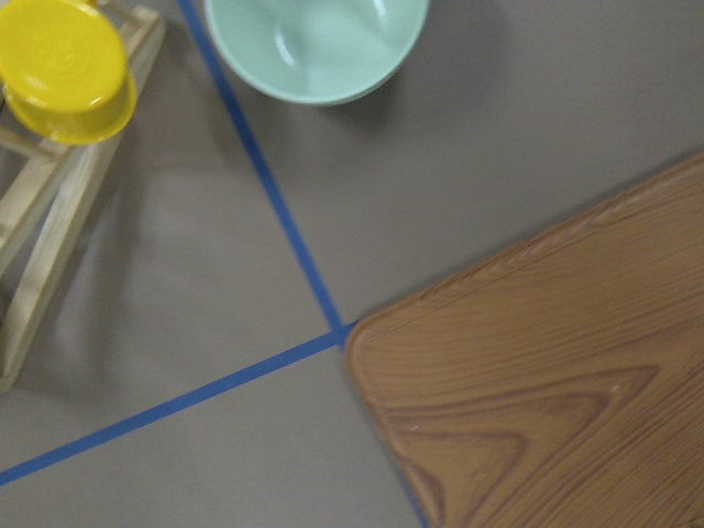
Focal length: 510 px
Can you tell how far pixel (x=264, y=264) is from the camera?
approx. 36.5 cm
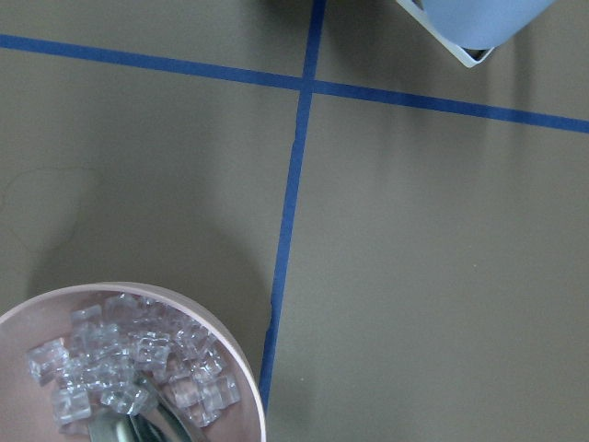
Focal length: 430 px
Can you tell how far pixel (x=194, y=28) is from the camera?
approx. 33.3 cm
